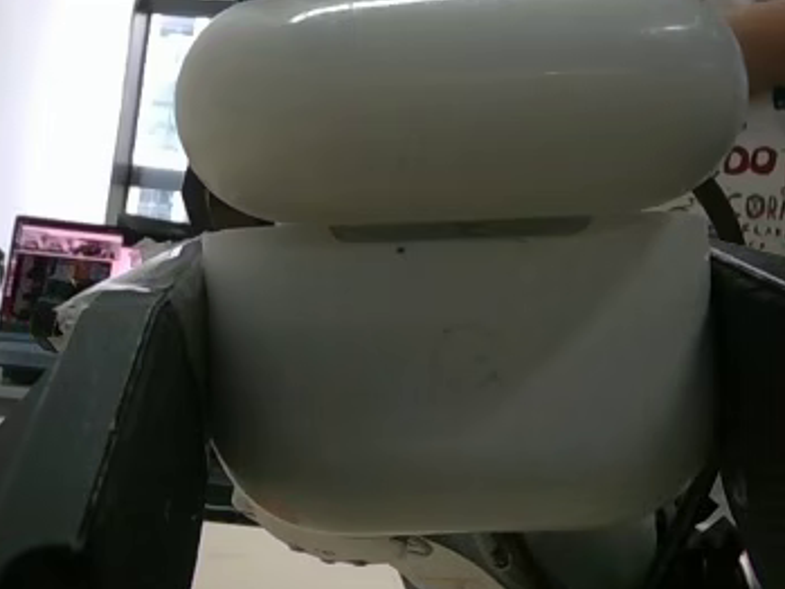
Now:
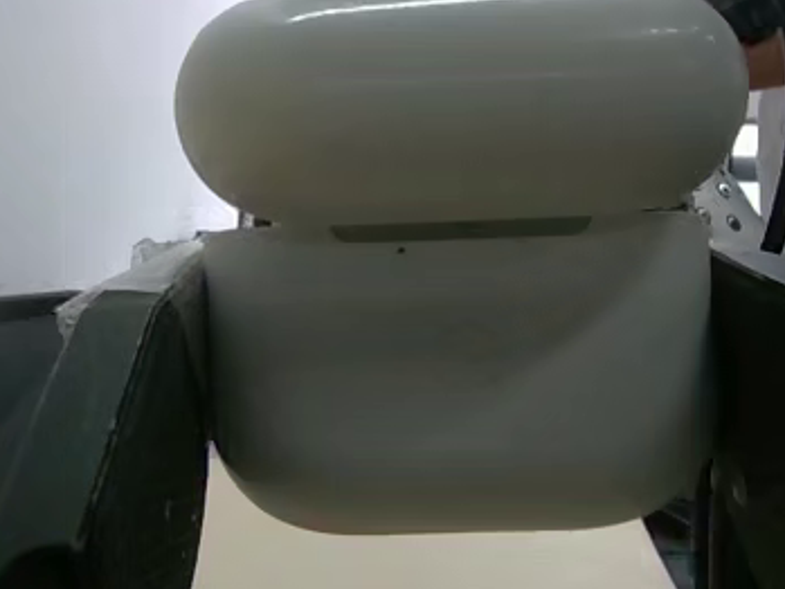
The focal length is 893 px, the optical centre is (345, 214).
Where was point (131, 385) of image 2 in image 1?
on the gripper
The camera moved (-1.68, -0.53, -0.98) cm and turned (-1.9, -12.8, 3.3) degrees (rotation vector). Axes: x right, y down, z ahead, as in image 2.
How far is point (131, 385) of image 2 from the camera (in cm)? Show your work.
Same point in image 1: it moves with the camera, so can't triangulate
Depth by eye ≈ 7.0 cm
